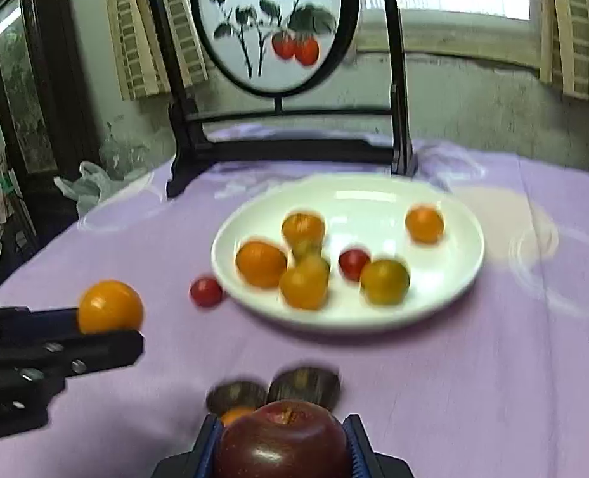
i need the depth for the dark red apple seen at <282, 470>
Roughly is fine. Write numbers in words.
eight centimetres
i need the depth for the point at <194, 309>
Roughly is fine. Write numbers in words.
thirty-five centimetres
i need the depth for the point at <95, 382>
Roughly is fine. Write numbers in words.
twenty-eight centimetres
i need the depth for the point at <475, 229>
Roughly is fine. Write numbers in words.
thirty-five centimetres
